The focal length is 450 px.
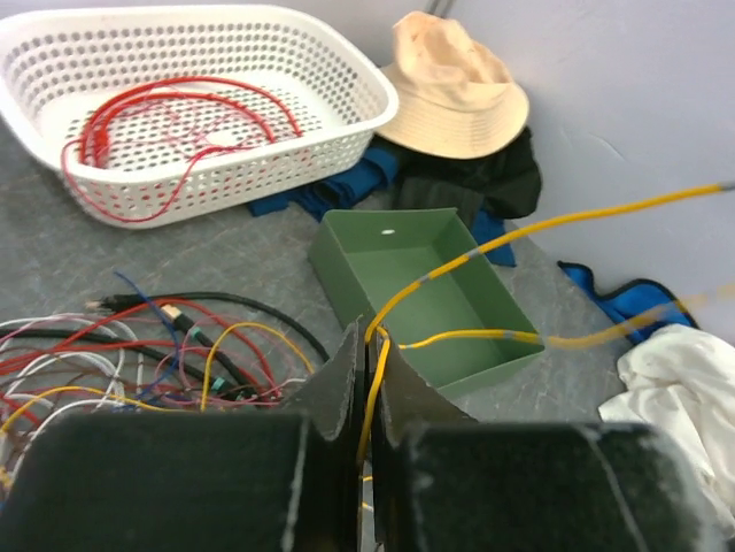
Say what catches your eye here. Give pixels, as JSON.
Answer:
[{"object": "yellow cable", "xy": [456, 262]}]

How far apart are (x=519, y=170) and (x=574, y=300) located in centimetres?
20.6

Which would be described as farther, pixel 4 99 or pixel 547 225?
pixel 547 225

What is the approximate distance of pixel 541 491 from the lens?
0.099 ft

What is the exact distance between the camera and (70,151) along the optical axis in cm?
42.4

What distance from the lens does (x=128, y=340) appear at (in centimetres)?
33.8

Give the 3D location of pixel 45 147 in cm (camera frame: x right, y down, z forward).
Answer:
(-23.6, -9.3, 31.9)

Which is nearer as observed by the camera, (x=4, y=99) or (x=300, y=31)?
(x=4, y=99)

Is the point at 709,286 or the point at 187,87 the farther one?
the point at 709,286

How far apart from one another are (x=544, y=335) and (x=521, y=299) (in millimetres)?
56

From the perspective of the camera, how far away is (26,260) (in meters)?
0.351

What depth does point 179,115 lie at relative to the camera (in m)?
0.500

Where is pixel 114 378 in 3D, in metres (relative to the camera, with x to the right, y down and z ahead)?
(-0.185, 0.072, 0.317)

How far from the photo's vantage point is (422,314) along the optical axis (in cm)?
49.8

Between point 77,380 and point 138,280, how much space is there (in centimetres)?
10.0

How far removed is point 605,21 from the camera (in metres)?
0.601

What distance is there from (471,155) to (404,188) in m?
0.101

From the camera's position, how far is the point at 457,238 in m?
0.546
